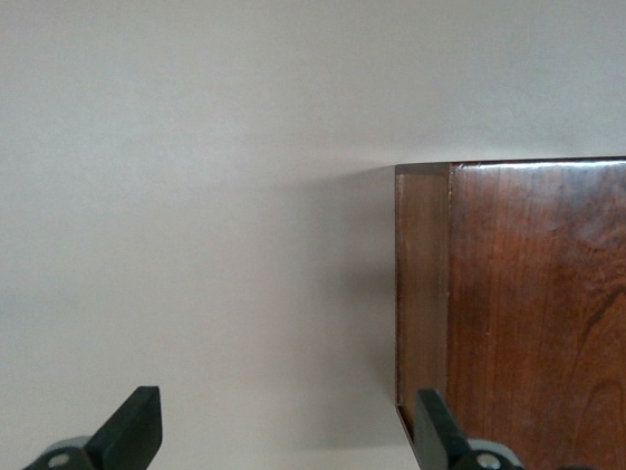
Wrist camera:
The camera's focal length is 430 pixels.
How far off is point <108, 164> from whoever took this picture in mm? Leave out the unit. 562
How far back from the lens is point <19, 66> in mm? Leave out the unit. 543
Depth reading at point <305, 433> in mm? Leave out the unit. 621
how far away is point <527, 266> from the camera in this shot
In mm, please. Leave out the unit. 375
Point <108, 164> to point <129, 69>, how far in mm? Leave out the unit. 122
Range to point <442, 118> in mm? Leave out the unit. 566
